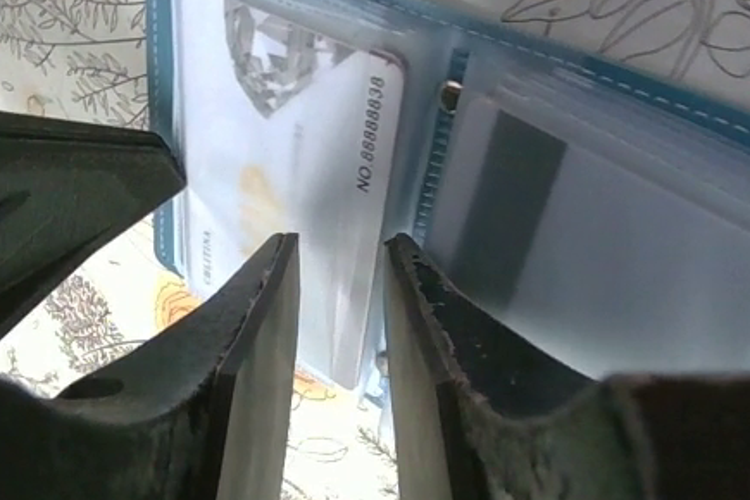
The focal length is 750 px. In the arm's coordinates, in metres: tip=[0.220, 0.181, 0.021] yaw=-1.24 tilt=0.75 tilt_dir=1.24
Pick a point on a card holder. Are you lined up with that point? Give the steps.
Card holder: pixel (683, 240)
Going straight down, the gripper lands at: (359, 235)
Gap right in the image ≈ 0.061 m
Gap up in the image ≈ 0.019 m
Image right, in the arm's axes = (cos(yaw), sin(yaw)) = (cos(-1.24), sin(-1.24)) = (0.325, -0.946)
Image up, in the arm's axes = (-sin(yaw), cos(yaw)) = (0.946, 0.325)
Move = gap right * image right + gap up * image up = 0.061 * (0.325, -0.946) + 0.019 * (0.946, 0.325) = (0.038, -0.052) m
Goal = tip + move = (0.220, 0.181) + (0.038, -0.052) = (0.258, 0.129) m
Distance to move = sqrt(0.038^2 + (-0.052)^2) = 0.064 m
Lined up (within 0.02 m)? 0.064 >= 0.02, so no
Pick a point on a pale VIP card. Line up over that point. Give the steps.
Pale VIP card: pixel (288, 93)
Going straight down, the gripper lands at: (359, 235)
Gap right in the image ≈ -0.017 m
Gap up in the image ≈ 0.028 m
Image right, in the arm's axes = (cos(yaw), sin(yaw)) = (cos(-1.24), sin(-1.24)) = (0.325, -0.946)
Image up, in the arm's axes = (-sin(yaw), cos(yaw)) = (0.946, 0.325)
Move = gap right * image right + gap up * image up = -0.017 * (0.325, -0.946) + 0.028 * (0.946, 0.325) = (0.021, 0.025) m
Goal = tip + move = (0.220, 0.181) + (0.021, 0.025) = (0.241, 0.206) m
Distance to move = sqrt(0.021^2 + 0.025^2) = 0.033 m
Already lined up (within 0.02 m)? 0.033 >= 0.02, so no
